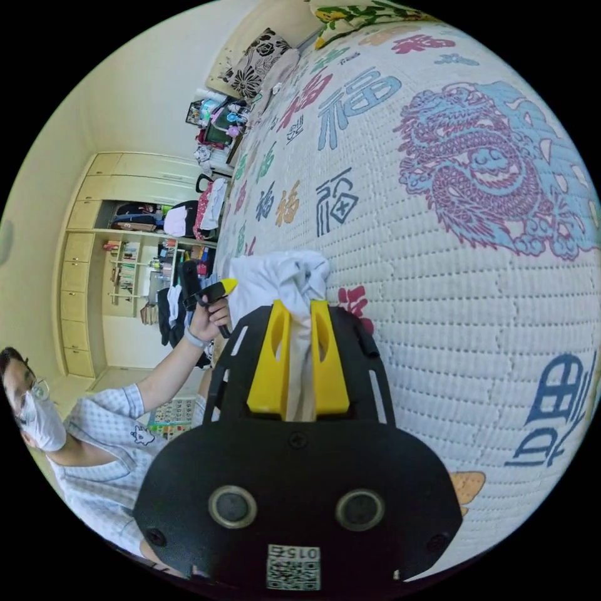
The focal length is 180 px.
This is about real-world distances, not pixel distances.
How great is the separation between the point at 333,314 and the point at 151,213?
2.632m

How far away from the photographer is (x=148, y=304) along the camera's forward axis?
5.883 ft

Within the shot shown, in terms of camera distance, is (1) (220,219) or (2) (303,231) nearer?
(2) (303,231)

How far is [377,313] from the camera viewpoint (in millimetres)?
100

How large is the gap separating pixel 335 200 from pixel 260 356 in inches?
5.38

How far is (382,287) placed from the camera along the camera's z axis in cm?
9.9

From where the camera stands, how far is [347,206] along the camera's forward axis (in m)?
0.124

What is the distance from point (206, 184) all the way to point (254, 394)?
1870mm

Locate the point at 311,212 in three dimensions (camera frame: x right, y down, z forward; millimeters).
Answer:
(13, -91, 163)

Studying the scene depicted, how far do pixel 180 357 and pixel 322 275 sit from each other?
401 mm

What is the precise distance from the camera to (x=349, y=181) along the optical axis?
12.2 centimetres

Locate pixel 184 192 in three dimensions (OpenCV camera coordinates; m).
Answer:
(-1.428, -1.396, 1.671)

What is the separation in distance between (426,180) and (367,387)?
11.6 cm

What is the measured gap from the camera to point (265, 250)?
25.0 centimetres

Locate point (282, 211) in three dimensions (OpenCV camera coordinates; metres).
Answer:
(-0.023, -0.123, 0.217)

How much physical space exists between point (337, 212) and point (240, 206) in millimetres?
452

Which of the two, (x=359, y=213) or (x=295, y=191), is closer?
(x=359, y=213)

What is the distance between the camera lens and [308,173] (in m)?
0.172

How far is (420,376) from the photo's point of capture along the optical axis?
74mm

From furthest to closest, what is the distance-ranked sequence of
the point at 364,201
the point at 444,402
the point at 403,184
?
1. the point at 364,201
2. the point at 403,184
3. the point at 444,402

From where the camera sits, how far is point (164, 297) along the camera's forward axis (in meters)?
0.625

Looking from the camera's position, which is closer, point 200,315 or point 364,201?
point 364,201

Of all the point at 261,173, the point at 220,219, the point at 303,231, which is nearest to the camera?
the point at 303,231
